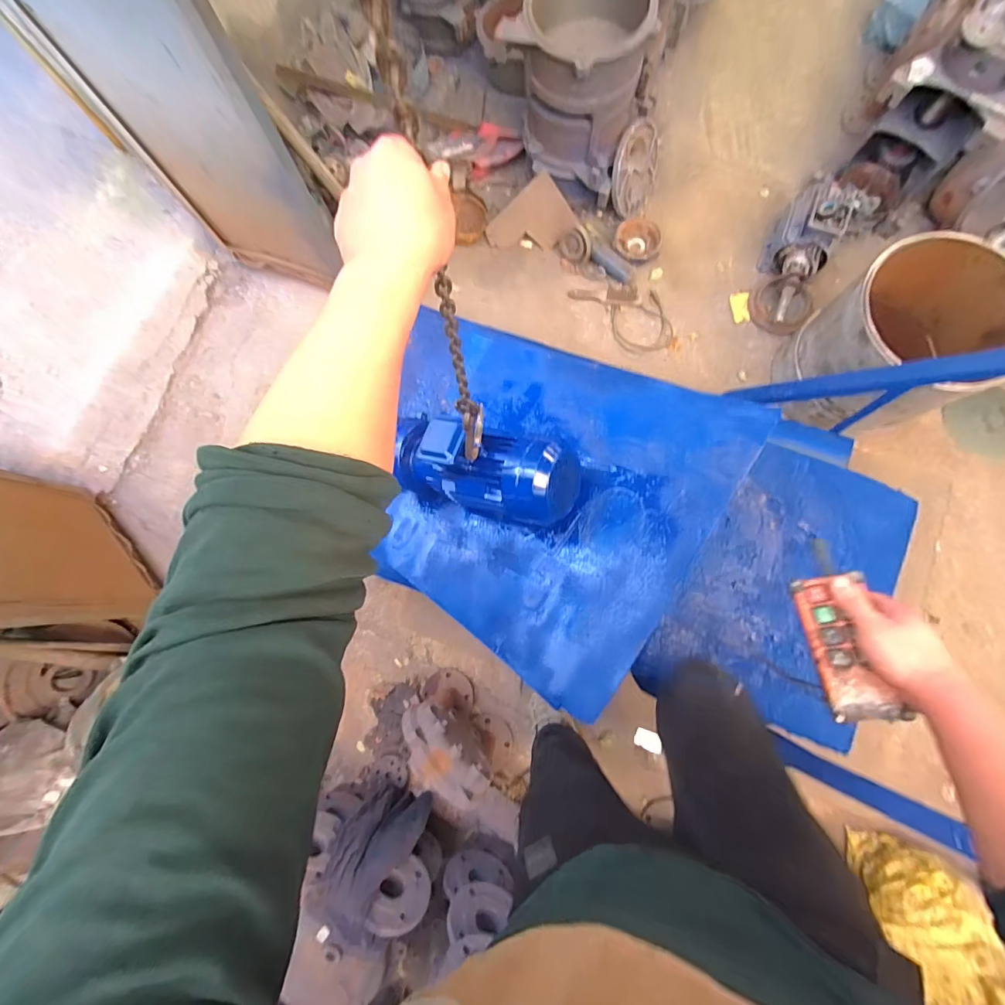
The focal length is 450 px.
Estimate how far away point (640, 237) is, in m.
1.54
